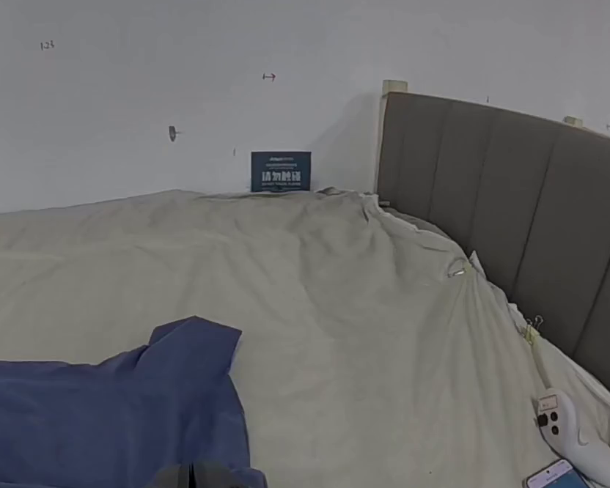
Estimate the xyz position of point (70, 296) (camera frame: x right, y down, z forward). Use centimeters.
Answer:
(-36.0, 7.8, 56.9)

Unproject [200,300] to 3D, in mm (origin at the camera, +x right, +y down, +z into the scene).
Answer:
(-152, 82, 592)

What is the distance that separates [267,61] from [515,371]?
38.25 inches

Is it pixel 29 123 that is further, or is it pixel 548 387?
pixel 29 123

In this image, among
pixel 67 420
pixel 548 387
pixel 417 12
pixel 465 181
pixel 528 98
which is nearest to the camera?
pixel 67 420

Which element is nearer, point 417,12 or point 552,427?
point 552,427

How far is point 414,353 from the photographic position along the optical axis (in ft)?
1.673

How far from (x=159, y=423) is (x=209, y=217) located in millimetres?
624

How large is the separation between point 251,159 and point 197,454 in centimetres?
95.9

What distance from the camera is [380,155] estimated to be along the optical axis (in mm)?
1152

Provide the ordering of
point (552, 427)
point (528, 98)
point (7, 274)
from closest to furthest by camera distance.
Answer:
point (552, 427) < point (7, 274) < point (528, 98)

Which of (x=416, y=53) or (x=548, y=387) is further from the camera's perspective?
(x=416, y=53)

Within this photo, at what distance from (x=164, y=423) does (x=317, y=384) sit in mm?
178

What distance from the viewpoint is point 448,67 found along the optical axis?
4.041 ft

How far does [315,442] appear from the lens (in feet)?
1.250

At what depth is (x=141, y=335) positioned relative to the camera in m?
0.498

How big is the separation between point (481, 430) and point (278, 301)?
1.075 ft

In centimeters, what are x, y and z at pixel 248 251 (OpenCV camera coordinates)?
(-10.1, 1.4, 75.2)

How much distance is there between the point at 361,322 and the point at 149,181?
0.821 m

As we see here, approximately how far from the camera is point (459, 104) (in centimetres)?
79.5

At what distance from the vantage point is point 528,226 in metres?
0.602

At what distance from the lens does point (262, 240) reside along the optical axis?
806mm

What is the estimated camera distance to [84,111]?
1.007 m
